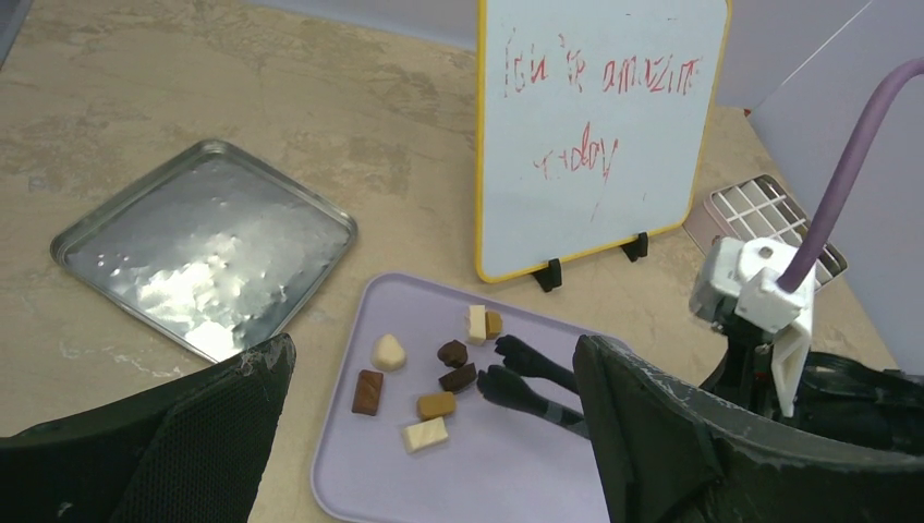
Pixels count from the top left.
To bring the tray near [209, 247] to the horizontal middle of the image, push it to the right.
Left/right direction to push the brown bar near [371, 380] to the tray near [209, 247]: left.
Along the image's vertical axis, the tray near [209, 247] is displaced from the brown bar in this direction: up.
